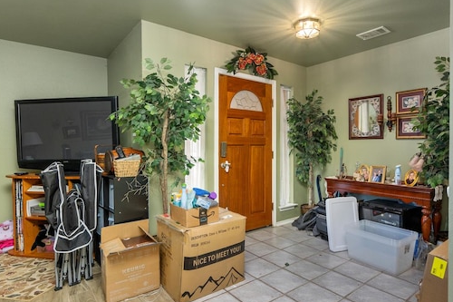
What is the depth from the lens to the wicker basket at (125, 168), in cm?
235.4
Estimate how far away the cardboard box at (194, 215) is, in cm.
201.8
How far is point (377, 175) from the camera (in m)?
3.275
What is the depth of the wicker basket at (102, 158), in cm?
265.4
